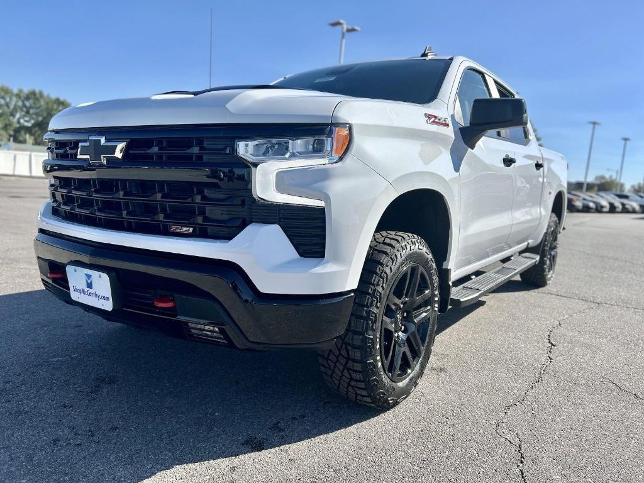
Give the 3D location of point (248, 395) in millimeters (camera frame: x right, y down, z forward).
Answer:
(-383, 797, 2635)

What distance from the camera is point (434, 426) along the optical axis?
2.41 meters

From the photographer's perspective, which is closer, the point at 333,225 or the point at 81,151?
the point at 333,225

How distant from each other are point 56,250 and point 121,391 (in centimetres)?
78

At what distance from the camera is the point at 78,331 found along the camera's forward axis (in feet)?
11.3

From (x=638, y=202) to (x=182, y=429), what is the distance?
4918 cm

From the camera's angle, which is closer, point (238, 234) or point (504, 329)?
point (238, 234)

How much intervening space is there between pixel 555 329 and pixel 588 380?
3.45 ft

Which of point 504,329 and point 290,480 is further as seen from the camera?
point 504,329

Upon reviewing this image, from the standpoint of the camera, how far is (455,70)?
3.33m

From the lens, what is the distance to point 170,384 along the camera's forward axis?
2.71m

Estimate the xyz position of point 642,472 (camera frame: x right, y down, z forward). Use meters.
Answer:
(1.33, 0.96, 2.11)

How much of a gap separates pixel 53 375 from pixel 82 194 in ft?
3.38

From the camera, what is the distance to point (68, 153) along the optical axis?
8.38 ft

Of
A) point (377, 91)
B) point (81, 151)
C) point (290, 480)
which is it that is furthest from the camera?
point (377, 91)

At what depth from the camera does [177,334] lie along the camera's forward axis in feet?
7.36

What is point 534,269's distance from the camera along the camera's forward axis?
543 cm

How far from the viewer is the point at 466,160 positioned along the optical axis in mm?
3062

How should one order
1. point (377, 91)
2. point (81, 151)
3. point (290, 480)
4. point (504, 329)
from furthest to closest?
point (504, 329) > point (377, 91) > point (81, 151) > point (290, 480)

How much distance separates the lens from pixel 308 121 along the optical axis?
201cm

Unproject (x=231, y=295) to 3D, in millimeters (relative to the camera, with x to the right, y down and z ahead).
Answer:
(-354, 211, 1995)

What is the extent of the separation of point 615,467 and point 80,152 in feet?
9.03

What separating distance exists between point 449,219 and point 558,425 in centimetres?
119
